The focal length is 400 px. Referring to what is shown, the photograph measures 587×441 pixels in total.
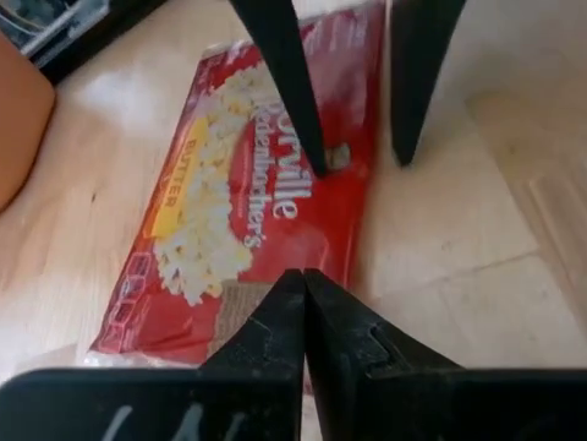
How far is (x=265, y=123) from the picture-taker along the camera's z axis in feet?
0.53

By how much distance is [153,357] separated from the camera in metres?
0.13

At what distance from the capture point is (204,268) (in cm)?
13.9

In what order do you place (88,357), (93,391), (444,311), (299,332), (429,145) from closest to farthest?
(93,391) < (299,332) < (444,311) < (429,145) < (88,357)

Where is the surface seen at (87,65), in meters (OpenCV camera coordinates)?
(-0.180, -0.135, 0.333)

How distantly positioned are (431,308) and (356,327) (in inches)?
1.47

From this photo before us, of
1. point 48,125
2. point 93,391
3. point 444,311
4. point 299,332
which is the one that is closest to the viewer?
point 93,391

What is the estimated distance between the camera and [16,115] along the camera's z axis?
29.5cm

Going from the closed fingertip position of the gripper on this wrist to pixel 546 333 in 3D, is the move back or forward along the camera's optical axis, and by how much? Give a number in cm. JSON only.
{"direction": "back", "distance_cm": 2.2}

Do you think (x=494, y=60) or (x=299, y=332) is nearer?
(x=299, y=332)

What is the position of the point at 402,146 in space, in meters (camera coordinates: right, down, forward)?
(0.033, -0.022, 0.123)

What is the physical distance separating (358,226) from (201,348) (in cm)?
6.3

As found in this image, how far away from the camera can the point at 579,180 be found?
0.10m

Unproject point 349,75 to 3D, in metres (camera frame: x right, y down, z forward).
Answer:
(0.021, -0.054, 0.151)

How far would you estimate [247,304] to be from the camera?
125 millimetres

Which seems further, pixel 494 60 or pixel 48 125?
pixel 48 125

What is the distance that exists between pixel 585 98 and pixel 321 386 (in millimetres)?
101

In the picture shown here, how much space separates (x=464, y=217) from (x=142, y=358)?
11.1 centimetres

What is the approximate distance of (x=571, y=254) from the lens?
0.09m

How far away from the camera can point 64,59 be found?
337 millimetres

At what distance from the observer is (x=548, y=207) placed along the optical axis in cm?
10.0

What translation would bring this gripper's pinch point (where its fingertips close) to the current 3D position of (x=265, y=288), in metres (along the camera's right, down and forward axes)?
(-0.012, 0.001, 0.015)

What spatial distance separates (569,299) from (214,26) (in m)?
0.23

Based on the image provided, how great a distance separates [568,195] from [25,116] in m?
0.35

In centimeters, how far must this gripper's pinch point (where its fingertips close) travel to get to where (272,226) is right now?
3.0

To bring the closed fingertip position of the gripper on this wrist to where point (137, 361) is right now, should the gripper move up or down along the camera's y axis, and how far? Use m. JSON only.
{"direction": "down", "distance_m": 0.029}

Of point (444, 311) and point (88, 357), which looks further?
point (88, 357)
